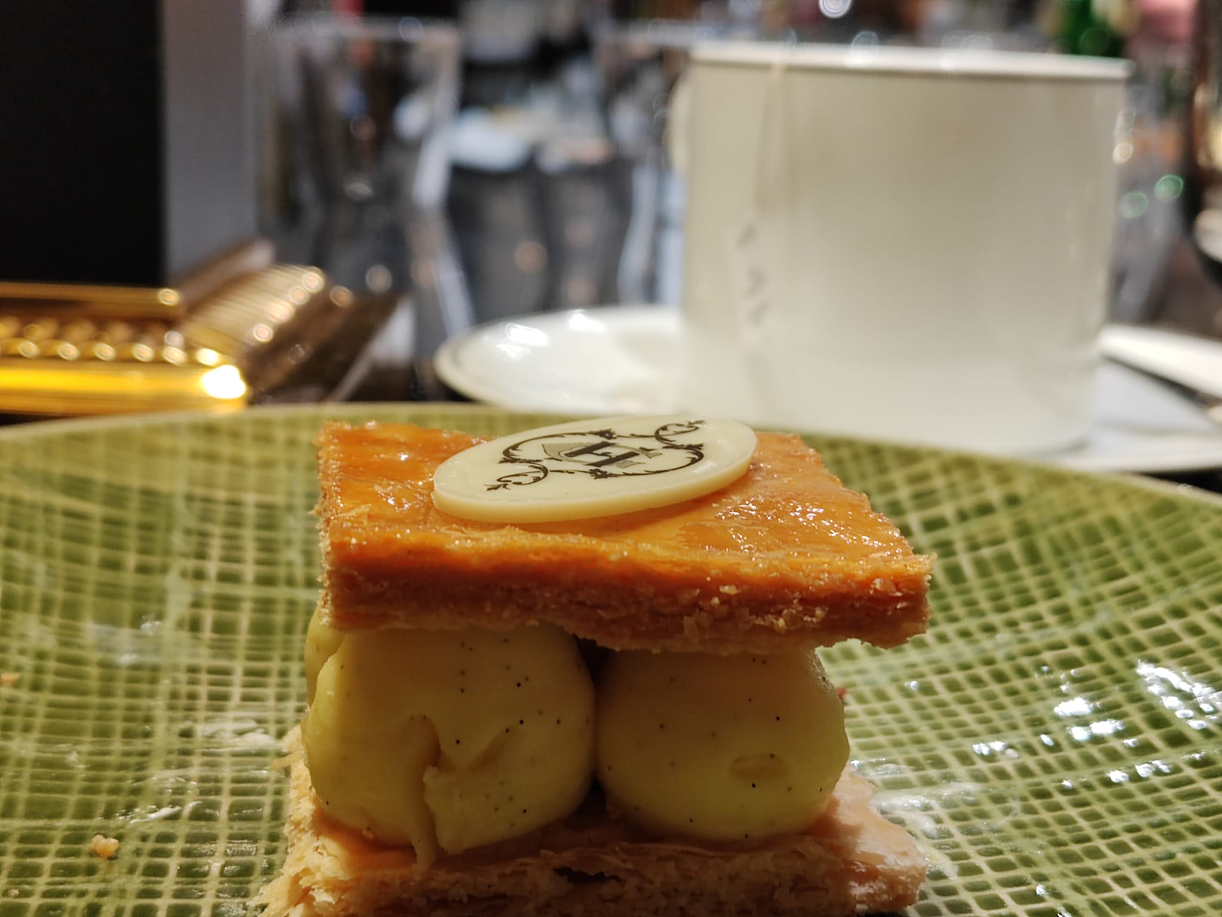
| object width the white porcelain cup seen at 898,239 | 0.066 m |
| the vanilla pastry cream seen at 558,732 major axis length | 0.054 m |
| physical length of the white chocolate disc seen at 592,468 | 0.033 m |
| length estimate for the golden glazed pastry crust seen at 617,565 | 0.057 m |
